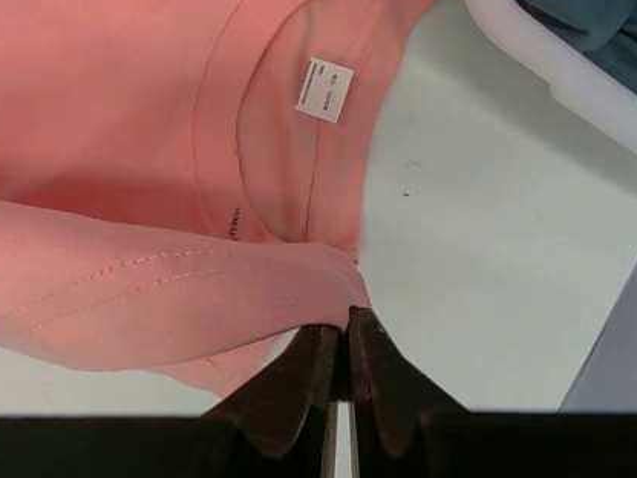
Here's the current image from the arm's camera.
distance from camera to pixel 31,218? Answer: About 194 mm from the camera.
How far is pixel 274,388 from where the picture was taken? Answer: I'd estimate 89 mm.
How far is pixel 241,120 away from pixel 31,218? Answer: 117 mm
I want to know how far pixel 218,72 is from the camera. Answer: Maybe 272 mm.
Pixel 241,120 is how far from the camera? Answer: 284 mm.
